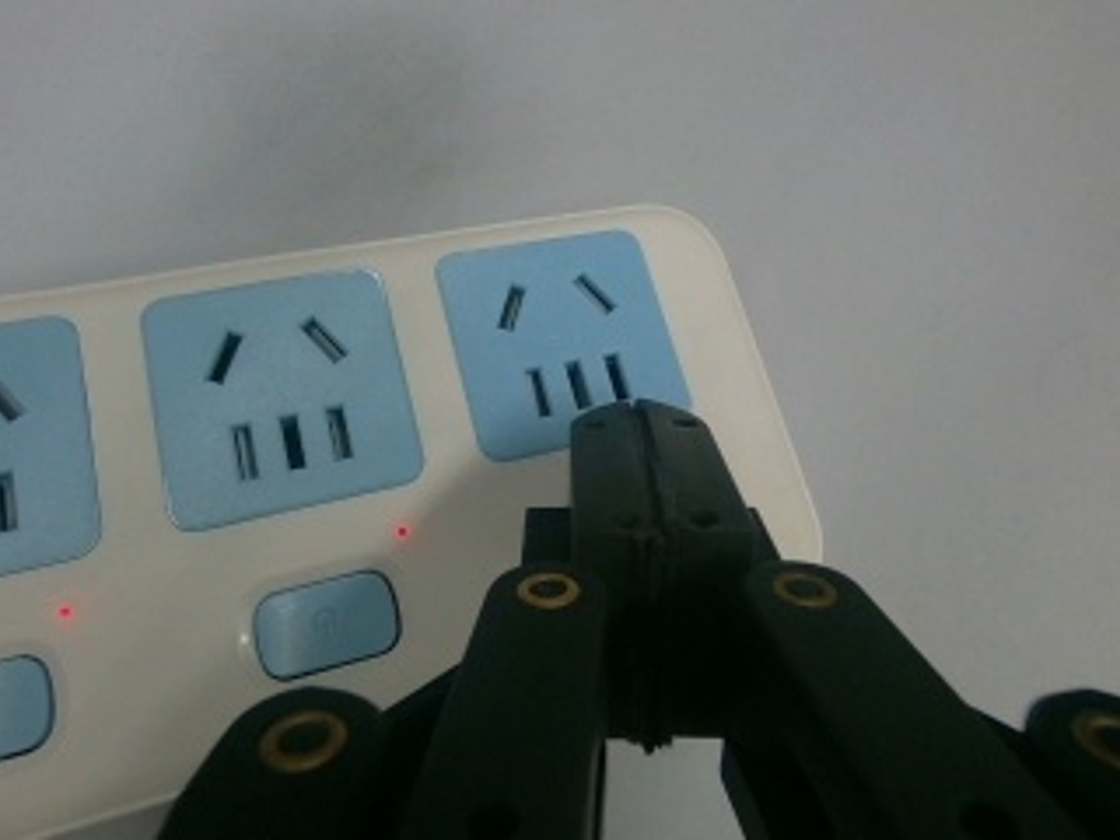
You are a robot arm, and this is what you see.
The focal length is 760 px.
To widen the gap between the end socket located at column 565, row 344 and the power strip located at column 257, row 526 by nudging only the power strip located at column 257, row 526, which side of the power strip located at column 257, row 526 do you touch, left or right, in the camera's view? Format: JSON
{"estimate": "right"}
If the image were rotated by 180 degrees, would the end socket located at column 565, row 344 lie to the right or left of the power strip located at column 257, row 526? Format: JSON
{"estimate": "left"}
